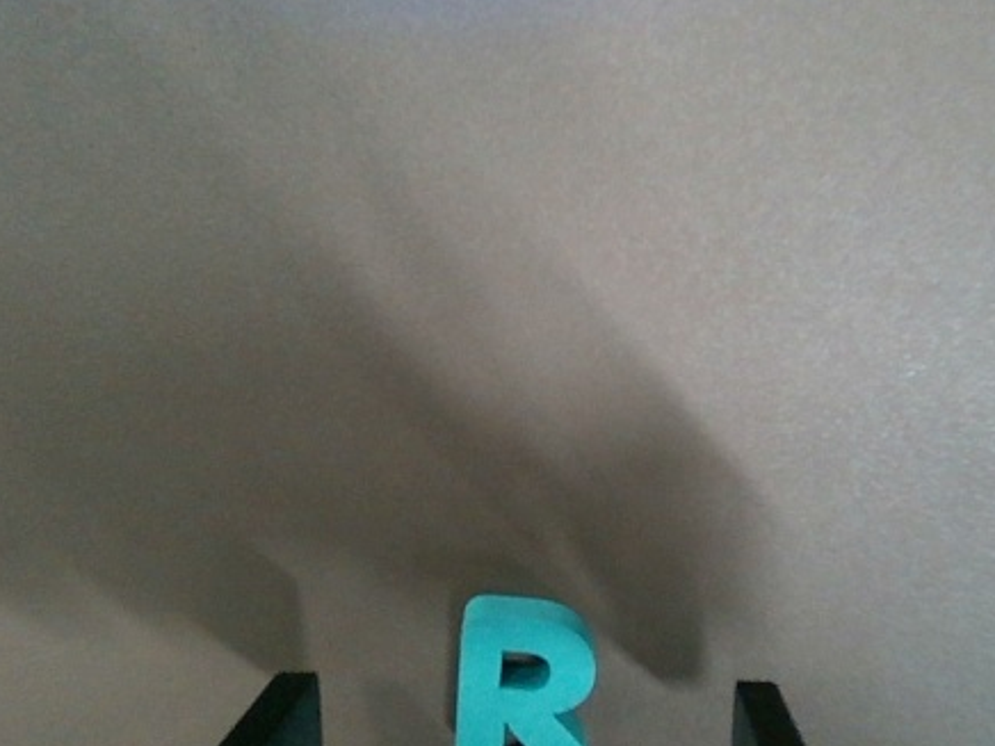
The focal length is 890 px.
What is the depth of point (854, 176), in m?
0.143
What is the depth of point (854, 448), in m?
0.157
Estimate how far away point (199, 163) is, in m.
0.143
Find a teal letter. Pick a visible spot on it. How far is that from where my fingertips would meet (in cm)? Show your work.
Where the fingertips would meet: at (526, 738), depth: about 16.4 cm
Teal letter: at (526, 655), depth: about 16.6 cm
Ahead = object depth - fingertip depth = 16.6 - 16.4 = 0.2 cm
Right of the fingertips: about 0.0 cm
Down from the fingertips: about -1.5 cm
Straight-line distance = sqrt(ahead^2 + right^2 + down^2) = sqrt(0.2^2 + 0.0^2 + (-1.5)^2) = 1.5 cm
